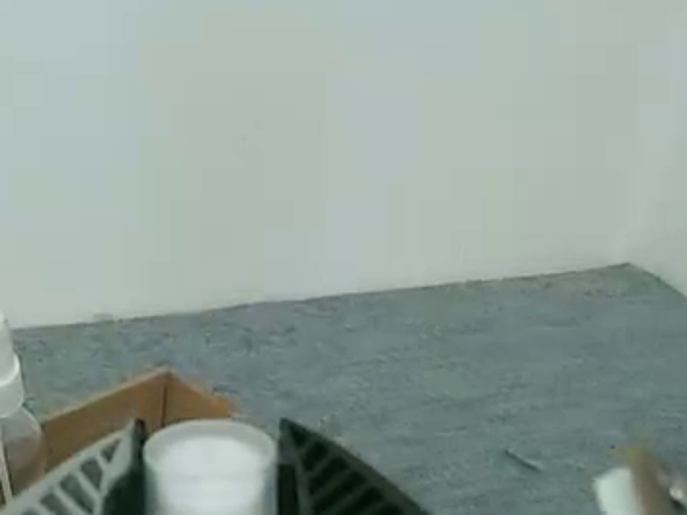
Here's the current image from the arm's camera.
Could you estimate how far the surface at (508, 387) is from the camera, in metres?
0.725
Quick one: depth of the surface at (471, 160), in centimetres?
81.5
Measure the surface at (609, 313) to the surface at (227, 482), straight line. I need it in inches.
31.0
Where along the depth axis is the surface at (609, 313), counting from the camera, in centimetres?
86.5
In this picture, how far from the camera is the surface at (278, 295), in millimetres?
775
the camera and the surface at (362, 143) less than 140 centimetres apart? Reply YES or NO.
YES
